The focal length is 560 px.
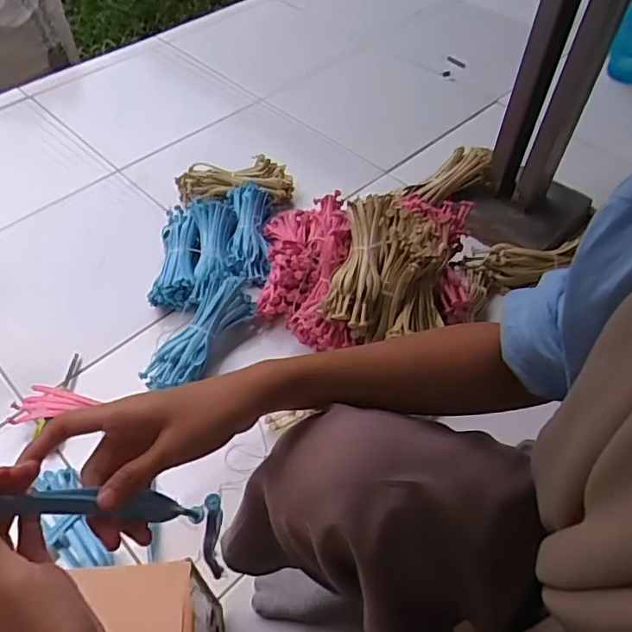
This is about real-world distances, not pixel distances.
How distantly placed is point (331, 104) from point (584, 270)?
1.273 meters

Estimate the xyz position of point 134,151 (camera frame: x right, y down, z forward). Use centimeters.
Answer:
(-48.4, -43.8, 149.0)

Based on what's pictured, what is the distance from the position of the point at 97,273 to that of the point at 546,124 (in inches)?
37.77

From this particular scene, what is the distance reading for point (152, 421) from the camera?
0.325m

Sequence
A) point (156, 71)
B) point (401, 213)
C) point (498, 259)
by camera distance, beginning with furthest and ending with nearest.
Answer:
point (156, 71)
point (498, 259)
point (401, 213)

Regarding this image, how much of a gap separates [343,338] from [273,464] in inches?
16.82

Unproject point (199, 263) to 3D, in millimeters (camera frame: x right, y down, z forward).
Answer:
(-194, -87, 928)

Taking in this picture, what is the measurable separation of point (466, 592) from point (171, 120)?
1.376 metres

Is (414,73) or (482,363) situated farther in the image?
(414,73)

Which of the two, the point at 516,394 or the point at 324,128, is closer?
the point at 516,394

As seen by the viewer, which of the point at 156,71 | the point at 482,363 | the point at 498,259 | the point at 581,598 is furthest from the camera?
the point at 156,71

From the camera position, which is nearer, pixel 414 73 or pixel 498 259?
pixel 498 259

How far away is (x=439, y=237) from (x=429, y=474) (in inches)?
20.43

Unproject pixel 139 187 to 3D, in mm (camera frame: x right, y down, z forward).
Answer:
(-358, -260, 1134)

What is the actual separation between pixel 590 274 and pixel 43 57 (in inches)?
65.06

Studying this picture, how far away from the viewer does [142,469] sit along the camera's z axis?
0.324 metres

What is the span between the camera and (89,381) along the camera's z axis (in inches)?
34.12

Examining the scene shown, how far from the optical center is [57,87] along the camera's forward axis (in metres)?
1.309

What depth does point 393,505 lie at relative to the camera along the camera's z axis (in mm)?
336

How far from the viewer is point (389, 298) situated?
774 millimetres

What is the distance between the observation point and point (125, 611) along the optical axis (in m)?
0.460

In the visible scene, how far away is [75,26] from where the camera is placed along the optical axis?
182.6cm

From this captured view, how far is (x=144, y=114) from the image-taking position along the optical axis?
1.435 meters
